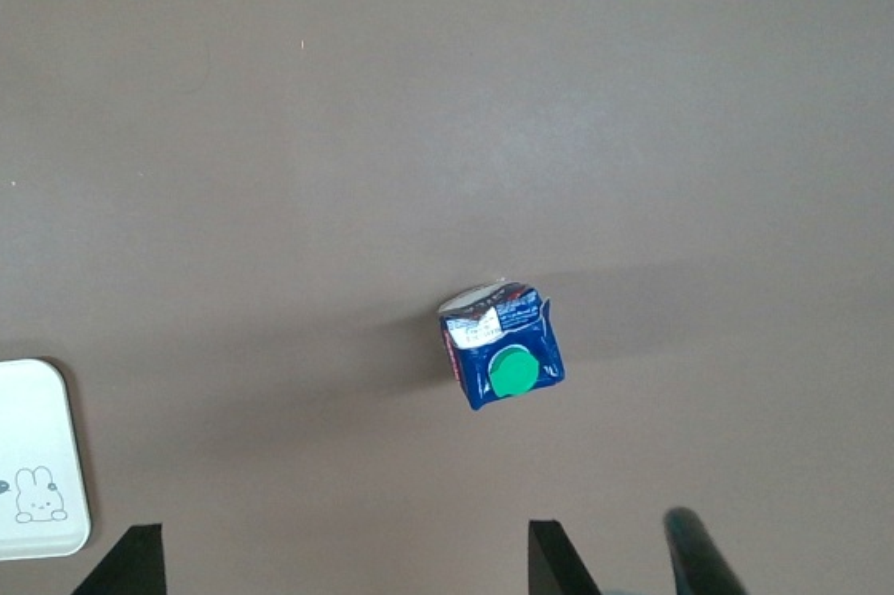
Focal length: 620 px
Is the blue milk carton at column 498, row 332 found on the right side of the jaws from the camera's view?
yes
What distance along the pointing axis separates the jaws from the blue milk carton? Use centimeters. Round it.
25
